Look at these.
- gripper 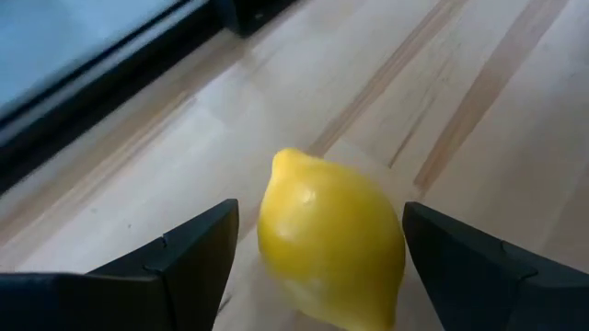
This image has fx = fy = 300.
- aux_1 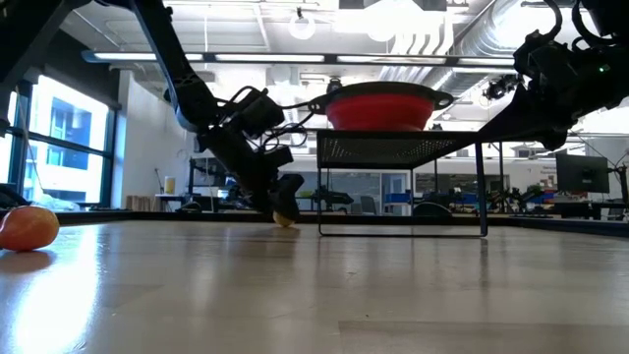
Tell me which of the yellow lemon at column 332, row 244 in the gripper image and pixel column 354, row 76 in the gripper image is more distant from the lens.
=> Pixel column 354, row 76 in the gripper image.
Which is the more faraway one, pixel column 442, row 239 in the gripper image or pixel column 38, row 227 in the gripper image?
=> Pixel column 38, row 227 in the gripper image.
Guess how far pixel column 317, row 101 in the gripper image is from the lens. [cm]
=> 14.8 centimeters.
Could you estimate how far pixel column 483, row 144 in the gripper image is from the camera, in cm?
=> 13.1 centimeters.
